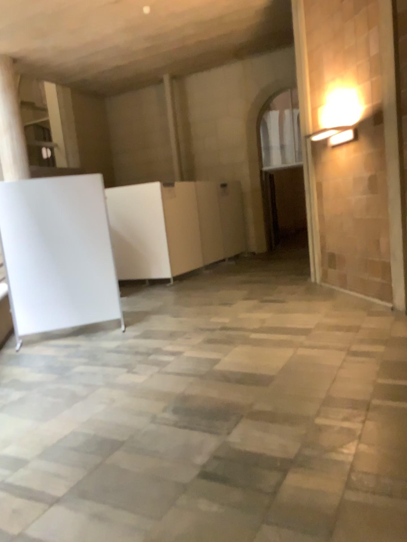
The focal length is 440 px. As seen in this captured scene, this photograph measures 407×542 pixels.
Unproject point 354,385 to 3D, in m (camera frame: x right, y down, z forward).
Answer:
(1.12, 0.87, 3.30)

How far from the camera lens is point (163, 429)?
2.93 meters

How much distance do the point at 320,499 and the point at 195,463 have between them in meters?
0.72

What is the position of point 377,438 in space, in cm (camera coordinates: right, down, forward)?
(100, 98, 257)

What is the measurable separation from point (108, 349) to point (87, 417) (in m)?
1.56

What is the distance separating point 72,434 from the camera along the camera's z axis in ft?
9.82

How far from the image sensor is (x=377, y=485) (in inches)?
86.1

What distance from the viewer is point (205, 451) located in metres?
2.62

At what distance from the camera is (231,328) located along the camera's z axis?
4953mm

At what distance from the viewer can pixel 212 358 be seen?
417 centimetres

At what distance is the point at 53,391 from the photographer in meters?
3.77

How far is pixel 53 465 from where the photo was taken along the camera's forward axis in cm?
263

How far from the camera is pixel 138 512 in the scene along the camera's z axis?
215 cm

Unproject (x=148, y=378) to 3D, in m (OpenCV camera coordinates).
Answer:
(-0.48, 0.95, 3.82)

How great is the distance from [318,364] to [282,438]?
4.01ft

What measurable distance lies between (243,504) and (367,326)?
2902 millimetres
